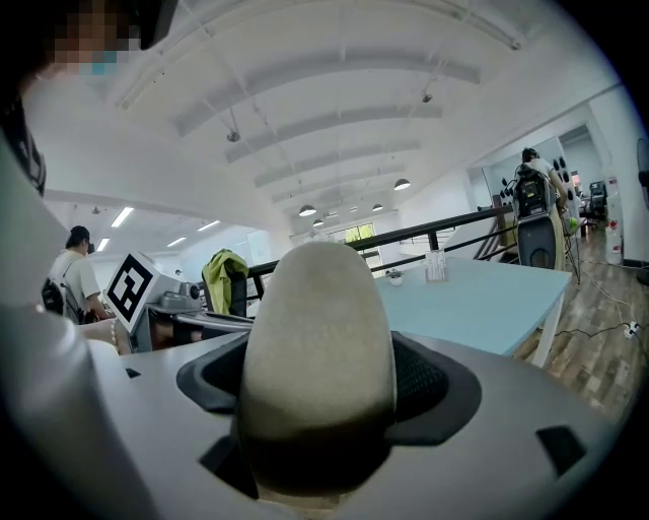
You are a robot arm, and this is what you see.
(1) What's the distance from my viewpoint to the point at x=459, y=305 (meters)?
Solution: The camera is 0.370 m from the point at x=459, y=305.
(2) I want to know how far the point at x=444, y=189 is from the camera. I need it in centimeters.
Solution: It's about 351.8 cm away.
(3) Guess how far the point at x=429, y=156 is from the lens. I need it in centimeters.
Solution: I'd estimate 352.2 cm.
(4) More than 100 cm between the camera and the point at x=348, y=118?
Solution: yep
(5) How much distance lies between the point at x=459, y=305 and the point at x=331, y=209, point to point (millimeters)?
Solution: Looks like 6395 mm.
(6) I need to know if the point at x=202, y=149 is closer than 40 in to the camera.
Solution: nope
